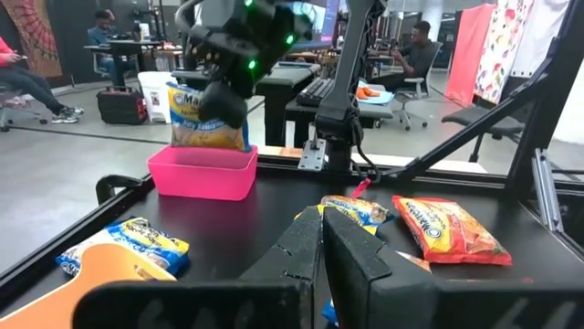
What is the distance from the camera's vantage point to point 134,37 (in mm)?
3716

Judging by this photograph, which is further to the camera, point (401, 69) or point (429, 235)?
point (401, 69)

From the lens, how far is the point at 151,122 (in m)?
3.775

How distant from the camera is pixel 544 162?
1.763ft

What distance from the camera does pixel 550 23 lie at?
310.2 centimetres

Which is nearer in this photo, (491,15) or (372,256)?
(372,256)

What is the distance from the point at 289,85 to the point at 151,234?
2.342 ft

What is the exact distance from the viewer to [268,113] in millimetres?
1055

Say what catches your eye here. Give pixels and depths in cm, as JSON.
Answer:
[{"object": "pink bin", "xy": [203, 172], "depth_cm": 51.5}]

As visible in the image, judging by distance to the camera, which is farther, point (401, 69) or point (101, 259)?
point (401, 69)

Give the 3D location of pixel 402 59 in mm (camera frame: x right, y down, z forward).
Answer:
(1267, -1256, 3446)

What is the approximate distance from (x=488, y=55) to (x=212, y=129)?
15.006ft

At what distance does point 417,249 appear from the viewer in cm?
43.3

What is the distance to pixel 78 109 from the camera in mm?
3840

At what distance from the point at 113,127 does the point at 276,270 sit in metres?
4.232

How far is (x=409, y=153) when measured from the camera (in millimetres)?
2894

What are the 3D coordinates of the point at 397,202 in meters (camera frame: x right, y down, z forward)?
(0.179, 0.061, 0.514)

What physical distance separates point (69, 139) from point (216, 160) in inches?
138.81
